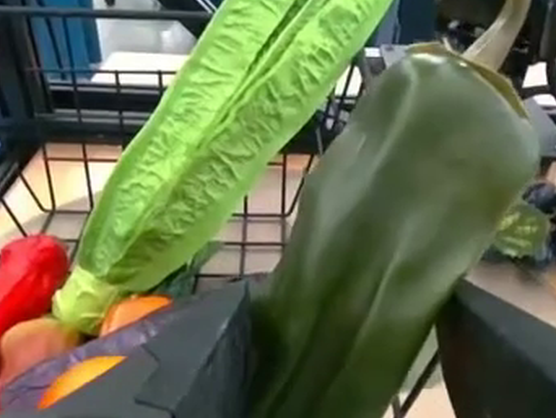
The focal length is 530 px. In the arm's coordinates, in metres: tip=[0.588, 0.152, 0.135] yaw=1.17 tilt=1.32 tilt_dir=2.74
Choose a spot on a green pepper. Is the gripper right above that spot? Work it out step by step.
Green pepper: pixel (397, 236)
Where the gripper would land: (343, 308)
Gap right in the picture ≈ 0.007 m
Gap up in the picture ≈ -0.007 m (measured parallel to the ground, though from here the point appears above the landing spot)
Picture right, in the arm's axes = (cos(yaw), sin(yaw)) = (cos(1.17), sin(1.17)) = (0.390, 0.921)
Picture up, in the arm's axes = (-sin(yaw), cos(yaw)) = (-0.921, 0.390)
Move = gap right * picture right + gap up * picture up = 0.007 * (0.390, 0.921) + (-0.007) * (-0.921, 0.390) = (0.009, 0.004) m
Target = tip + move = (0.588, 0.152) + (0.009, 0.004) = (0.597, 0.156) m
Distance to move = sqrt(0.009^2 + 0.004^2) = 0.010 m
Lined up (within 0.02 m)? 0.010 < 0.02, so yes
